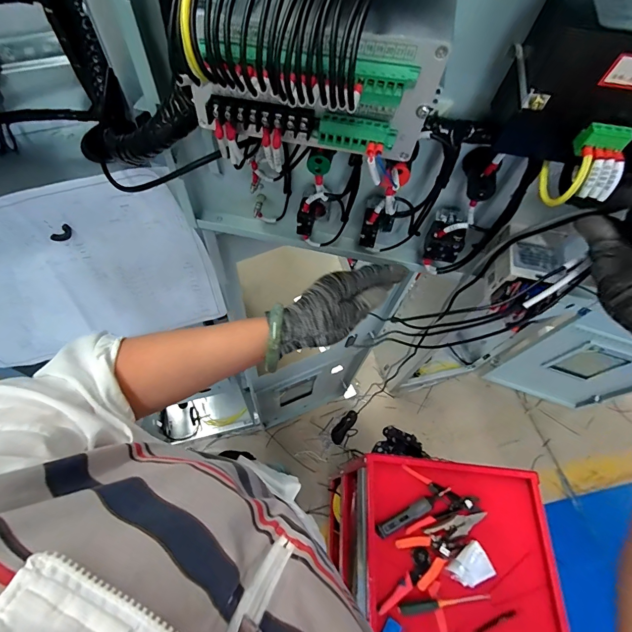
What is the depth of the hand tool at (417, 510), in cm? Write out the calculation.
Edge pixels: (377, 534), (450, 490)
True span across the view ≈ 20.5 cm
Span in the image = sqrt((450 - 377)^2 + (534 - 490)^2) = 85 px
Focal length ≈ 360 px
Distance from the camera = focal length * true span / span in the image = 360 * 20.5 / 85 = 86.8 cm
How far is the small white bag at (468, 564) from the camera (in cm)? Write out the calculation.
Edge pixels: (452, 578), (486, 554)
True span across the view ≈ 9.6 cm
Span in the image = sqrt((486 - 452)^2 + (578 - 554)^2) = 42 px
Distance from the camera = focal length * true span / span in the image = 360 * 9.6 / 42 = 82.3 cm
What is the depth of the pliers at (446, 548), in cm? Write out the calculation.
Edge pixels: (413, 552), (486, 514)
True span across the view ≈ 19.4 cm
Span in the image = sqrt((486 - 413)^2 + (552 - 514)^2) = 82 px
Distance from the camera = focal length * true span / span in the image = 360 * 19.4 / 82 = 85.2 cm
